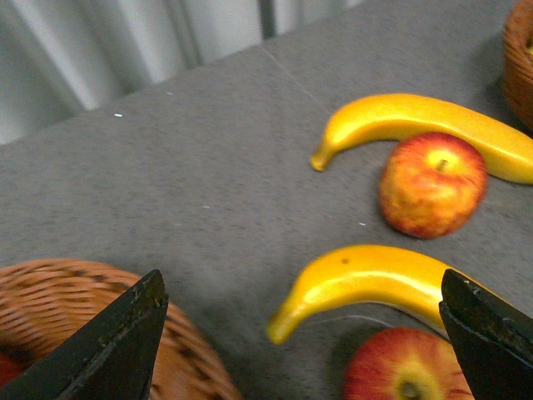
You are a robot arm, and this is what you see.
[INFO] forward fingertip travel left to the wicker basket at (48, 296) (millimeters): 68
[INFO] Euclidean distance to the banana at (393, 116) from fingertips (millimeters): 238
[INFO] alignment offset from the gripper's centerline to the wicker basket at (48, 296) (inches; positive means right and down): [-5.6, 3.1]
